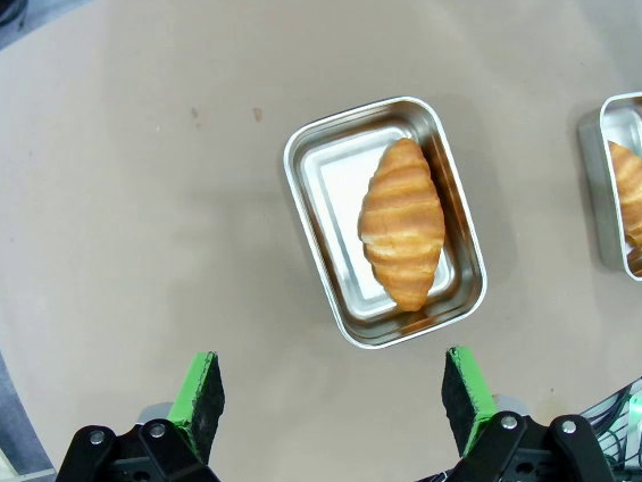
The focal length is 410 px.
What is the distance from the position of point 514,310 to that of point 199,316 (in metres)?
0.306

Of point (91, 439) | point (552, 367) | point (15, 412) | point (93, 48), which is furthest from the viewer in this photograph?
point (15, 412)

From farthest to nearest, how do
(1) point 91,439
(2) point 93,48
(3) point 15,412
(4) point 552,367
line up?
(3) point 15,412 > (4) point 552,367 > (2) point 93,48 > (1) point 91,439

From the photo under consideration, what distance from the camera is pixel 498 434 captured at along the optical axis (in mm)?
85

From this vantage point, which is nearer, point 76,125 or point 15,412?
point 76,125

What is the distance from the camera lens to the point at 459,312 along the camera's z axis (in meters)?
0.329

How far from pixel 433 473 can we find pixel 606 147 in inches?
14.90

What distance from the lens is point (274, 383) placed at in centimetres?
37.7

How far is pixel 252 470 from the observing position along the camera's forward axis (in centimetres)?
38.7

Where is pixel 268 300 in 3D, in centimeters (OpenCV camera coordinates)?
(-4.7, 5.4, 36.9)

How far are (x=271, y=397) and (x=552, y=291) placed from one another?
30.4cm

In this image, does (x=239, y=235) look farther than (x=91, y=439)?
Yes

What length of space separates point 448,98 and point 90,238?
0.366 meters

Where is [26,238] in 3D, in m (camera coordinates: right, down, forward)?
(-0.309, -0.004, 0.356)

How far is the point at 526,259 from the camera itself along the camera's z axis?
0.372m

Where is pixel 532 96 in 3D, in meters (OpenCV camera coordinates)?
(0.211, -0.145, 0.357)

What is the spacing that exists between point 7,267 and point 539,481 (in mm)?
486

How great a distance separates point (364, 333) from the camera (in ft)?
1.156

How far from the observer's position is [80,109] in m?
0.346

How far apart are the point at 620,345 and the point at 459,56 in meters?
0.375

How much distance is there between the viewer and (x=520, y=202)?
0.367 metres

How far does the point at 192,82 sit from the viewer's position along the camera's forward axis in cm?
34.8
